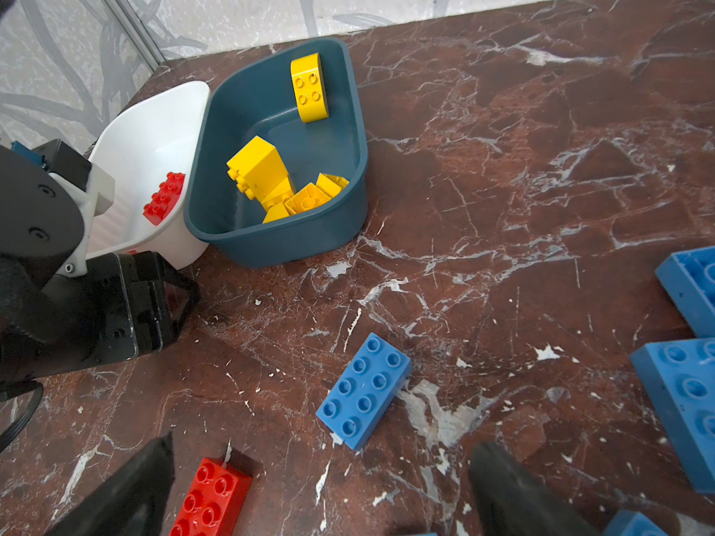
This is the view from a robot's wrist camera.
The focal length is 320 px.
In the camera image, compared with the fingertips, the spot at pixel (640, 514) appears lower.
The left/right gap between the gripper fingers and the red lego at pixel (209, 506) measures 6.5 cm left.
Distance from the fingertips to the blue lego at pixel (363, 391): 11.7 cm.
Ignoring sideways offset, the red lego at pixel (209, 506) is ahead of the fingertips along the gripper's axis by 5.5 cm.
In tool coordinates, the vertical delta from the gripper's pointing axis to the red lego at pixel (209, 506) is 12.4 cm down.
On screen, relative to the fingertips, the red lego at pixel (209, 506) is lower.
